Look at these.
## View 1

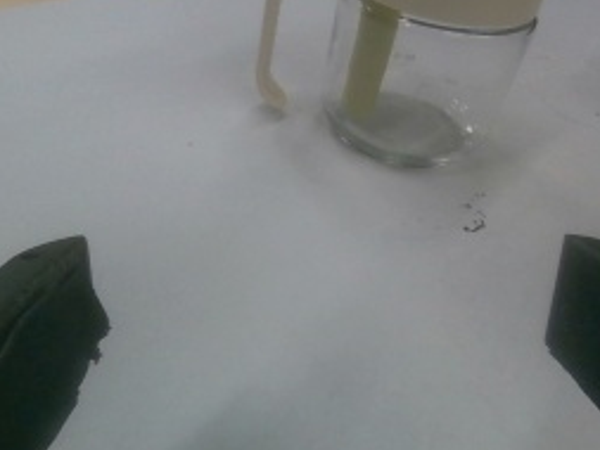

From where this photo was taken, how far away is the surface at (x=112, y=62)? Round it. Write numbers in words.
twenty-eight centimetres

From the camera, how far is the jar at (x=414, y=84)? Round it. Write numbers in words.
twenty-two centimetres

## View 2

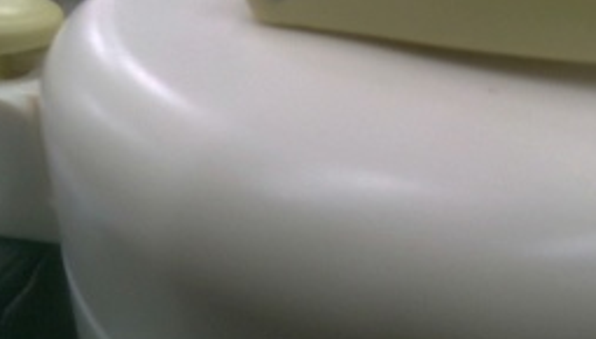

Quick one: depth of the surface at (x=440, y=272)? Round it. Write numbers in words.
four centimetres

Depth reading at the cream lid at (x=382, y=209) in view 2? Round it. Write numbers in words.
five centimetres

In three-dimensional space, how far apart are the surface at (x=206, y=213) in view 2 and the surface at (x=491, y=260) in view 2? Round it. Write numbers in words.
three centimetres

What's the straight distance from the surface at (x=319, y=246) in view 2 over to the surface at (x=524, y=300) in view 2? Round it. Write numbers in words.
two centimetres

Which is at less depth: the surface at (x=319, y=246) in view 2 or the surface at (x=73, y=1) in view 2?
the surface at (x=319, y=246) in view 2

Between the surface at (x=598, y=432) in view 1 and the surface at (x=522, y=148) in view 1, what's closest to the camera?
the surface at (x=598, y=432) in view 1

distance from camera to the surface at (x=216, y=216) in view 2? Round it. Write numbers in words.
five centimetres

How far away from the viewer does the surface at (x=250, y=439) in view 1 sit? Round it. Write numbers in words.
fourteen centimetres

